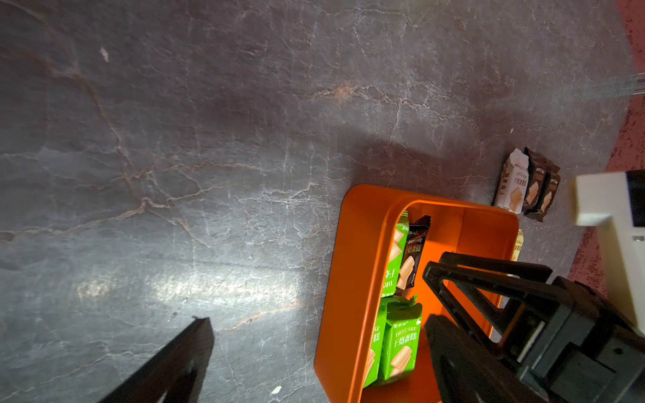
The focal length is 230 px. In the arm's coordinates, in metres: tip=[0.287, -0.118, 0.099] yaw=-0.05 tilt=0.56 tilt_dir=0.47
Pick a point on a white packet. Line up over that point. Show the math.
White packet: pixel (514, 179)
Where the gripper would land: (264, 249)
Error right in the picture ≈ 0.338 m
Error up in the picture ≈ 0.030 m
Picture right, in the arm's axes = (cos(yaw), sin(yaw)) = (cos(-0.05), sin(-0.05)) = (0.999, -0.050)
Picture up, in the arm's axes = (-sin(yaw), cos(yaw)) = (0.050, 0.999)
Move = error right × picture right + error up × picture up = 0.338 × (0.999, -0.050) + 0.030 × (0.050, 0.999) = (0.339, 0.013) m
Target = tip + move = (0.287, -0.118) + (0.339, 0.013) = (0.626, -0.105) m
Length of the move = √(0.339² + 0.013²) = 0.339 m
Lined up before moving (within 0.02 m)? 0.339 ≥ 0.02, so no
